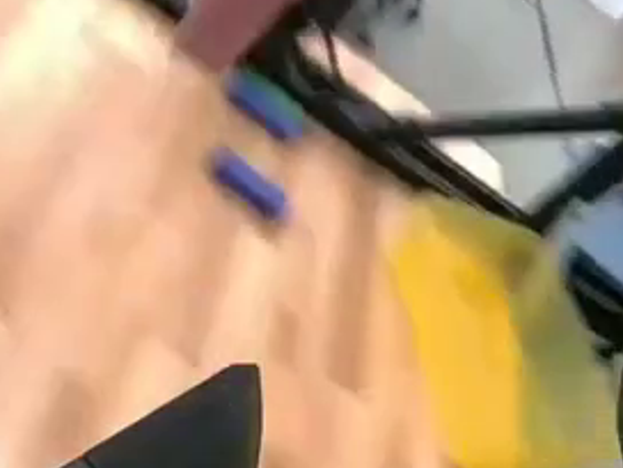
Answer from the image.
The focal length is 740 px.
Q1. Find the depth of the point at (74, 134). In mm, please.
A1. approx. 563 millimeters

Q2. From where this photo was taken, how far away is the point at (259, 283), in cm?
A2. approx. 58.6 centimeters

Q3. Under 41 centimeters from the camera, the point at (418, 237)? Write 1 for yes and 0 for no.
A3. 0

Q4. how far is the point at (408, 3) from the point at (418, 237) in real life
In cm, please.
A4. approx. 282.6 centimeters

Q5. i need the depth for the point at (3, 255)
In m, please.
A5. approx. 0.469 meters

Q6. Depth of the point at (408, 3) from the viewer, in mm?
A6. approx. 3319 millimeters

